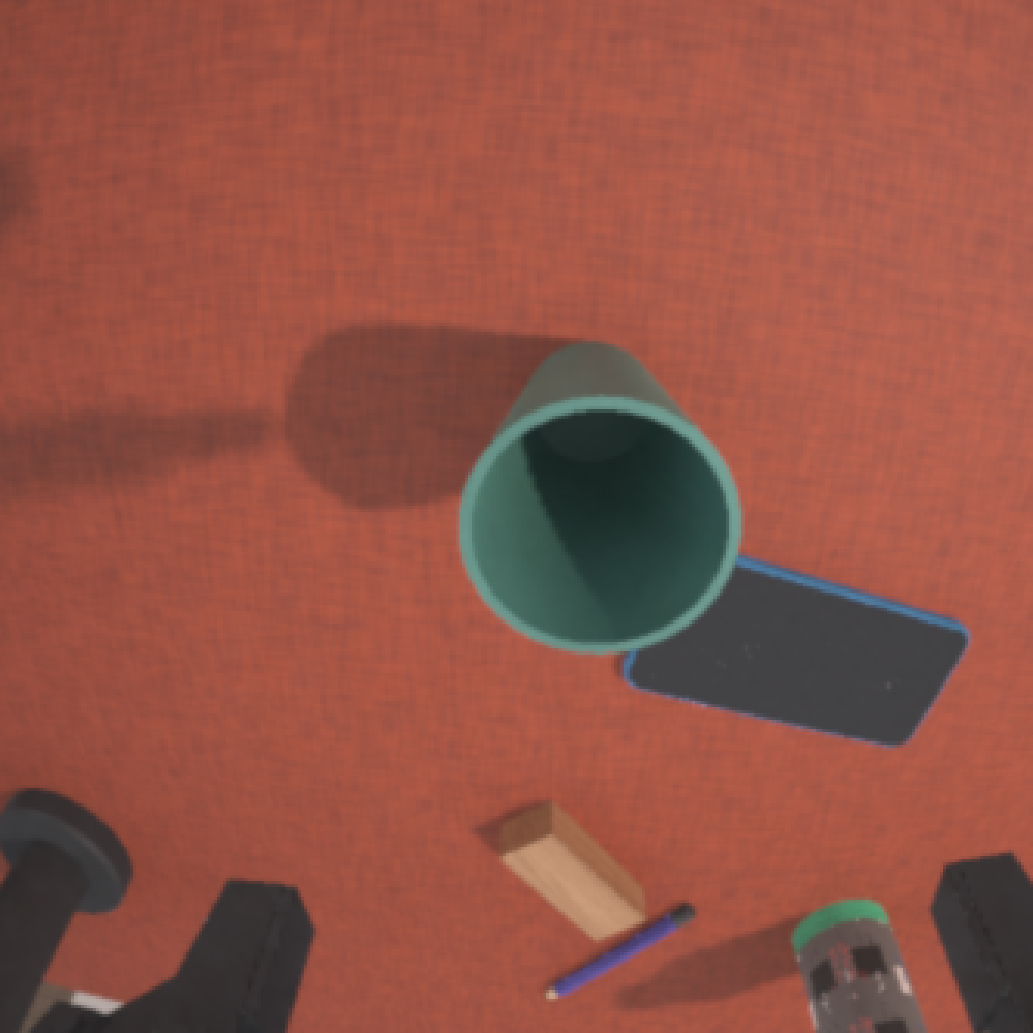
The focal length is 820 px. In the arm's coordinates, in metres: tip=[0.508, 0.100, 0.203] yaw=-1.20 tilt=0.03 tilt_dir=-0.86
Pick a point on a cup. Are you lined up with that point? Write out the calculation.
Cup: pixel (600, 510)
Spot straight below the gripper: (588, 403)
Error right in the image ≈ 0.002 m
Error up in the image ≈ -0.025 m
Image right, in the arm's axes = (cos(yaw), sin(yaw)) = (cos(-1.20), sin(-1.20)) = (0.362, -0.932)
Image up, in the arm's axes = (-sin(yaw), cos(yaw)) = (0.932, 0.362)
Move = error right × image right + error up × image up = 0.002 × (0.362, -0.932) + (-0.025) × (0.932, 0.362) = (-0.023, -0.011) m
Target = tip + move = (0.508, 0.100) + (-0.023, -0.011) = (0.485, 0.089) m
Distance to move = √((-0.023)² + (-0.011)²) = 0.025 m
Lined up (within 0.02 m)? 0.025 ≥ 0.02, so no
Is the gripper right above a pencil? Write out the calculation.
Pencil: pixel (625, 950)
Spot straight below the gripper: (588, 403)
Error right in the image ≈ 0.005 m
Error up in the image ≈ -0.309 m
Image right, in the arm's axes = (cos(yaw), sin(yaw)) = (cos(-1.20), sin(-1.20)) = (0.362, -0.932)
Image up, in the arm's axes = (-sin(yaw), cos(yaw)) = (0.932, 0.362)
Move = error right × image right + error up × image up = 0.005 × (0.362, -0.932) + (-0.309) × (0.932, 0.362) = (-0.286, -0.117) m
Target = tip + move = (0.508, 0.100) + (-0.286, -0.117) = (0.222, -0.017) m
Distance to move = √((-0.286)² + (-0.117)²) = 0.309 m
Lined up (within 0.02 m)? 0.309 ≥ 0.02, so no
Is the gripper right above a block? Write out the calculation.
Block: pixel (572, 870)
Spot straight below the gripper: (588, 403)
Error right in the image ≈ -0.018 m
Error up in the image ≈ -0.217 m
Image right, in the arm's axes = (cos(yaw), sin(yaw)) = (cos(-1.20), sin(-1.20)) = (0.362, -0.932)
Image up, in the arm's axes = (-sin(yaw), cos(yaw)) = (0.932, 0.362)
Move = error right × image right + error up × image up = -0.018 × (0.362, -0.932) + (-0.217) × (0.932, 0.362) = (-0.209, -0.062) m
Target = tip + move = (0.508, 0.100) + (-0.209, -0.062) = (0.299, 0.038) m
Distance to move = √((-0.209)² + (-0.062)²) = 0.218 m
Lined up (within 0.02 m)? 0.218 ≥ 0.02, so no
